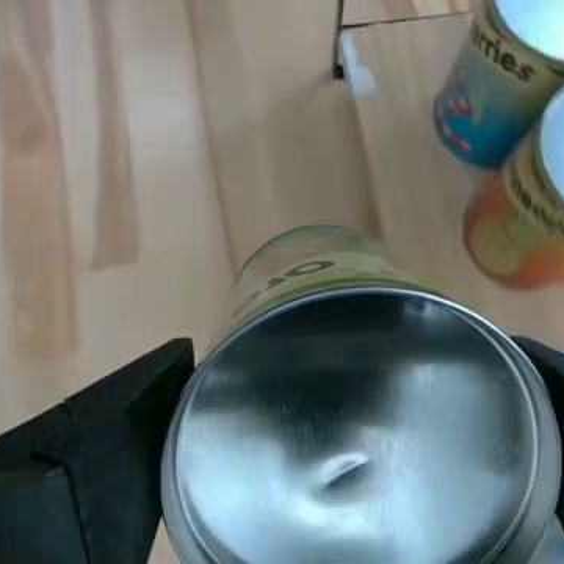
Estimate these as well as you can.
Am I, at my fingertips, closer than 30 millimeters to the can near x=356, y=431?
Yes.
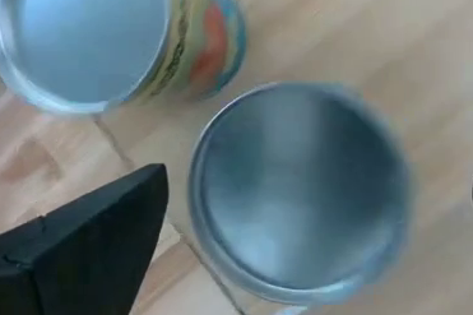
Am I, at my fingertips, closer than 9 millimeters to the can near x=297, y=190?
No.
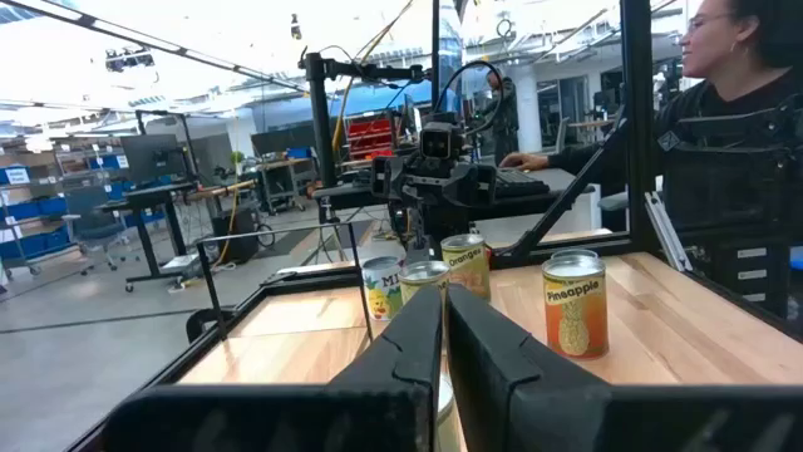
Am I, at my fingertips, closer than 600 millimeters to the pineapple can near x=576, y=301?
Yes.
